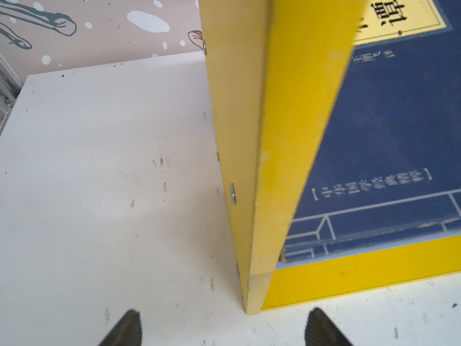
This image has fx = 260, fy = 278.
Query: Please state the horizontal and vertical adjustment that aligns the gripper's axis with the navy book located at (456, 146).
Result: right: 0.101 meters, then up: 0.048 meters
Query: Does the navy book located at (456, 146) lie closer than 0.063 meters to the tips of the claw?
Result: no
